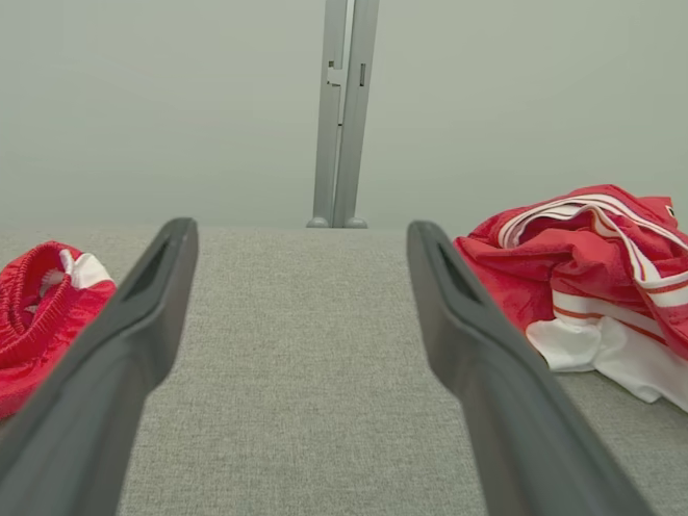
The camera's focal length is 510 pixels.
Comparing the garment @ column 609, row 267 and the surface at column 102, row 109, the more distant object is the surface at column 102, row 109.
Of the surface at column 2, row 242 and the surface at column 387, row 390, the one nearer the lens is the surface at column 387, row 390.
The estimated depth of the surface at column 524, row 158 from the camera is 35 in.
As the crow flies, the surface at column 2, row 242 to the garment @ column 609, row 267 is 20 in.
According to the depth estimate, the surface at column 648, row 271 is 13 in from the camera.
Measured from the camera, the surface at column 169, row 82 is 29 in away.
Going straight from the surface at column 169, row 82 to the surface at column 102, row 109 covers 4 in.
